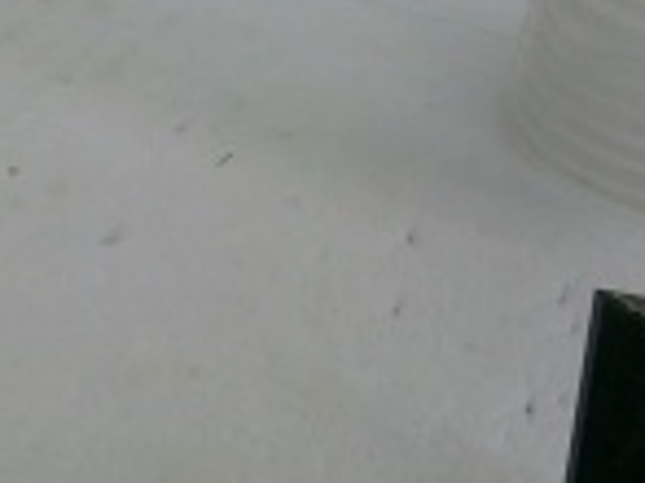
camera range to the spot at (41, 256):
176 mm
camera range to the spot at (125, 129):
208 mm
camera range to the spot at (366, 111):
220 mm
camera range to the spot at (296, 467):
146 mm
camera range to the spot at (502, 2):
259 mm
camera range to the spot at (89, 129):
208 mm
